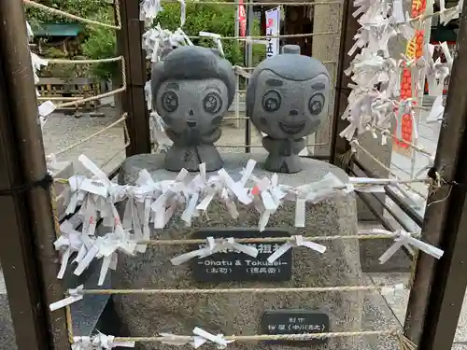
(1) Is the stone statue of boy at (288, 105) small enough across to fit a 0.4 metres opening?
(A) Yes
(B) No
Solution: (A)
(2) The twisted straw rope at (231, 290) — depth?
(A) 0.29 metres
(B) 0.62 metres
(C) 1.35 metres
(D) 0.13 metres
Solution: (C)
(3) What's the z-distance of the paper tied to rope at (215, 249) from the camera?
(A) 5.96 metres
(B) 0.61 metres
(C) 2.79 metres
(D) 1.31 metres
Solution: (D)
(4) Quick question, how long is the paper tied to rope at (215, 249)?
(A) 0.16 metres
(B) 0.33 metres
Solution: (A)
